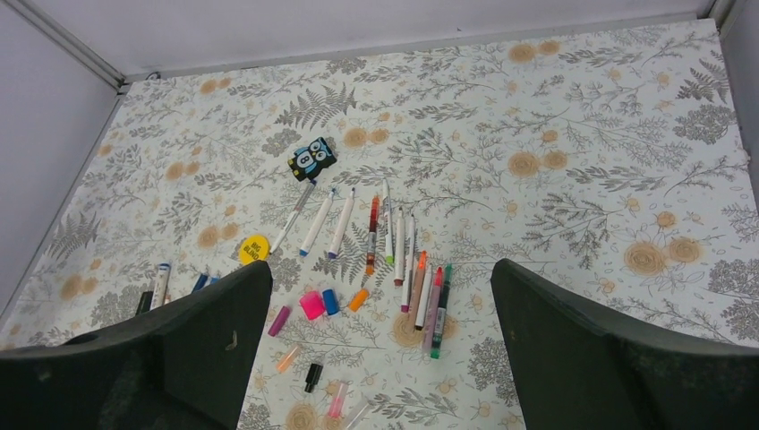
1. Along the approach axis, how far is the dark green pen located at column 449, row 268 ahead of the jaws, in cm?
Estimated 18.4 centimetres.
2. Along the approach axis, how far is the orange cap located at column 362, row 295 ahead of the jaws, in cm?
Estimated 16.5 centimetres.
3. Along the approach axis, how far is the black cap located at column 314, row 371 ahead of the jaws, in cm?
Estimated 8.0 centimetres.
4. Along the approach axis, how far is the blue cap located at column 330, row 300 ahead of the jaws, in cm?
Estimated 16.2 centimetres.
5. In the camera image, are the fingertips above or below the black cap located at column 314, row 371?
In the camera image, the fingertips are above the black cap located at column 314, row 371.
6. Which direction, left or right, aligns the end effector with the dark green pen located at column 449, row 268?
For the dark green pen located at column 449, row 268, it's right.
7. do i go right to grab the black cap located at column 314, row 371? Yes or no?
No.
